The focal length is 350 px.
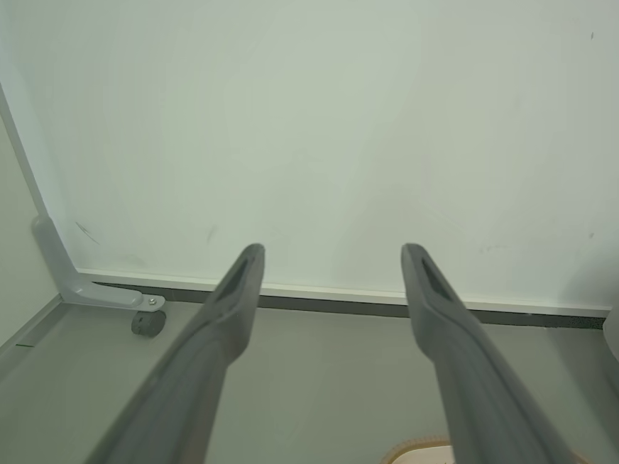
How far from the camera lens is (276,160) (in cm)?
60.7

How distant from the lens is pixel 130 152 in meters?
0.62

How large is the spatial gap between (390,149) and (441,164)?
94 mm

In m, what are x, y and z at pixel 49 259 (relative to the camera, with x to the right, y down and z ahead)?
(-0.478, 0.051, 0.648)

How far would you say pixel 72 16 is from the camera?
0.52 meters

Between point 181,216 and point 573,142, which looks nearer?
point 573,142

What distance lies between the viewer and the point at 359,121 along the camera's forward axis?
56.1 centimetres

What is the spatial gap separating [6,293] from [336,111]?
625mm

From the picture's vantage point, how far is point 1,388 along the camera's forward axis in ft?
1.96

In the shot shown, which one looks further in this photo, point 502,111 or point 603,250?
point 603,250

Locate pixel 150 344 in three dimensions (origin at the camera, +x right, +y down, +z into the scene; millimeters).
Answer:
(-312, 225, 690)

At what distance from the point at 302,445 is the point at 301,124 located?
52.5 centimetres

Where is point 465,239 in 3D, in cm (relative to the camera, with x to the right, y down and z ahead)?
(31.0, 1.5, 65.0)

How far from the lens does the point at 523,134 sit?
54.3 cm

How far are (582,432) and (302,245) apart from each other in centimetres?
61.4

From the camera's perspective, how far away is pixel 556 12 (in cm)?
45.5

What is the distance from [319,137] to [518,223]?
16.18 inches

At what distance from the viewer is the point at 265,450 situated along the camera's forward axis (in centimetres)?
52.9

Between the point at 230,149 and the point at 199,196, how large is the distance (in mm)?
115

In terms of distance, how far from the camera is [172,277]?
756 mm
